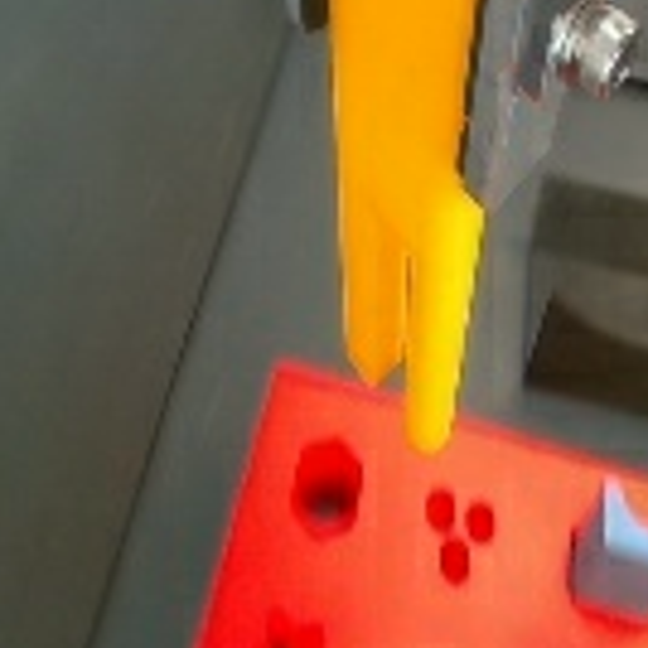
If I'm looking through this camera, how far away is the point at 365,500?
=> 38.3cm, roughly.
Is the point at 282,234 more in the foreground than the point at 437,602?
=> no
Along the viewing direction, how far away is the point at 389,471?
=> It's about 38.9cm away.
